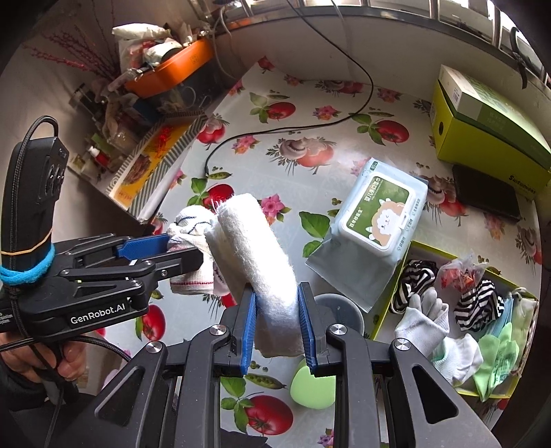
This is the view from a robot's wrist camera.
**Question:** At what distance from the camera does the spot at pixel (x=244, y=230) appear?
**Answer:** 11 cm.

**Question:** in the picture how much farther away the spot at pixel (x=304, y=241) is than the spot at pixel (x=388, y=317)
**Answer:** 8 cm.

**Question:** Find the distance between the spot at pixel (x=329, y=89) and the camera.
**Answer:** 42 cm.

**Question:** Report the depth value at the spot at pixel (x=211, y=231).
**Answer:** 13 cm.

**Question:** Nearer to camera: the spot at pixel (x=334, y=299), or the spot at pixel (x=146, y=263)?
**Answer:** The spot at pixel (x=146, y=263).

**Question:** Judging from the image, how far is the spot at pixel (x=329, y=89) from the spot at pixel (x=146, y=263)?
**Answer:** 53 cm.

